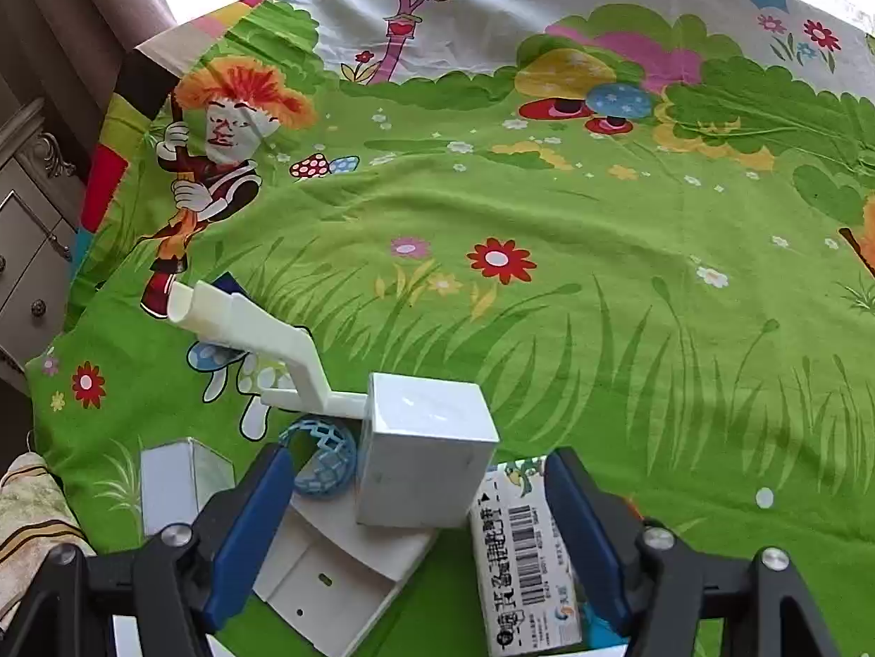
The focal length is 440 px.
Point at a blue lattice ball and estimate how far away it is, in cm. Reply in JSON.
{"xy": [329, 473], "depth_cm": 16.1}
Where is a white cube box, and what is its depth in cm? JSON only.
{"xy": [431, 438], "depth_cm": 12.7}
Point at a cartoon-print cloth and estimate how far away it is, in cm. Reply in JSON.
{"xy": [580, 183], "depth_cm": 27.0}
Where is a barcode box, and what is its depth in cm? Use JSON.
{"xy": [528, 603], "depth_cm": 12.6}
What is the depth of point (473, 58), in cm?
35.0
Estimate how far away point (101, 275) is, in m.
0.30
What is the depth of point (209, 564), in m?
0.07
